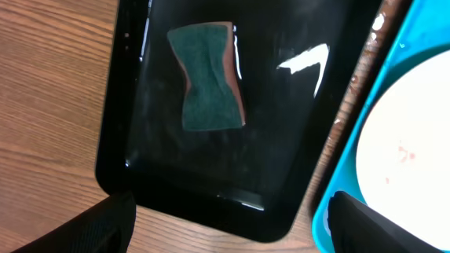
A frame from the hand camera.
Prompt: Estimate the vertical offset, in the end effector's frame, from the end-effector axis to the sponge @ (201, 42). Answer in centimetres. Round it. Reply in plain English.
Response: In the gripper's frame, the vertical correction needed to align with the sponge @ (201, 42) is 3 centimetres up.

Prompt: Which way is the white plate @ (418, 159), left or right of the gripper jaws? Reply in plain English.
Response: Right, I think.

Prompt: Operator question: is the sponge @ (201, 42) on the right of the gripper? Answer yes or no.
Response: No

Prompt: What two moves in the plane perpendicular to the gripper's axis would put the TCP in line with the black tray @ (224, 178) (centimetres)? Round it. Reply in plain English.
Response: The gripper should go 1 centimetre to the left and 11 centimetres down.

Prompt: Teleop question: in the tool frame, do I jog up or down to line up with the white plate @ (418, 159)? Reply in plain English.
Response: Go down.

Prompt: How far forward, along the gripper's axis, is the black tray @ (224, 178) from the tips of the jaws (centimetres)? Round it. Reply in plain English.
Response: Approximately 14 centimetres.

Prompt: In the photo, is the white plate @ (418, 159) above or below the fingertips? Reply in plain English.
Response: The white plate @ (418, 159) appears above the fingertips in the photo.

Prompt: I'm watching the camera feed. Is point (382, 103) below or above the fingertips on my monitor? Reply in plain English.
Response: In the picture, point (382, 103) is above the fingertips.

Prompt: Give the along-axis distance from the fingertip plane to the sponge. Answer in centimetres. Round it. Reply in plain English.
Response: 14 centimetres.

